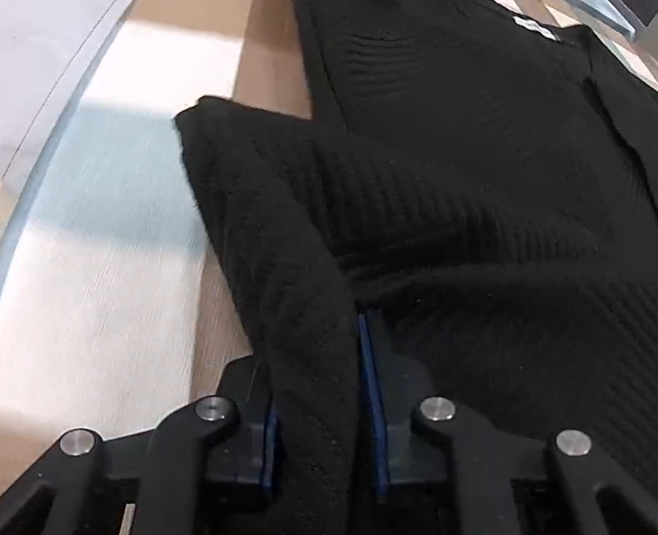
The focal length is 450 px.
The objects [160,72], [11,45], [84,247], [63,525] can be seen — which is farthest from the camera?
[11,45]

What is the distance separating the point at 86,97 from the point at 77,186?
5.9cm

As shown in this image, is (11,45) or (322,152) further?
(11,45)

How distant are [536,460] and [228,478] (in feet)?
0.180

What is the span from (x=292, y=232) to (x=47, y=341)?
0.312 ft

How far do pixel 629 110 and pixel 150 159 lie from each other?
385 mm

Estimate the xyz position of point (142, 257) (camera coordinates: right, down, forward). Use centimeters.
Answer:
(-7.1, -0.3, 16.1)

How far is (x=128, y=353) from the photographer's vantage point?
142 millimetres

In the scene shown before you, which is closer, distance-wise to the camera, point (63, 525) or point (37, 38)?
point (63, 525)

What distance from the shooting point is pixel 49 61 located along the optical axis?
87.5 centimetres

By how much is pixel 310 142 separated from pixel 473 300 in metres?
0.085

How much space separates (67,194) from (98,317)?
0.188ft

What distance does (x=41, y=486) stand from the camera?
0.059m

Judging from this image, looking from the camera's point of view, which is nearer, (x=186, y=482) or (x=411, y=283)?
(x=186, y=482)

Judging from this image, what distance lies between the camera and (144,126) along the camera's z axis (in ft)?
0.628

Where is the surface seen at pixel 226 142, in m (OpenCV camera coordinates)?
(-0.036, -0.043, 0.150)

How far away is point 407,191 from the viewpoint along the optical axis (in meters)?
0.169

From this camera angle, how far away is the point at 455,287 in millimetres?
161

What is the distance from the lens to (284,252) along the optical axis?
5.06 inches

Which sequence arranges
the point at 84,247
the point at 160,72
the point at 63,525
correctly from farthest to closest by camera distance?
the point at 160,72, the point at 84,247, the point at 63,525

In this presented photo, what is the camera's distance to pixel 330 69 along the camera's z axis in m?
0.214

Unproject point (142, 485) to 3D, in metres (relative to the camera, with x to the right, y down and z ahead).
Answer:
(-0.029, 0.036, 0.062)

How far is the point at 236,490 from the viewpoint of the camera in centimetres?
7.0
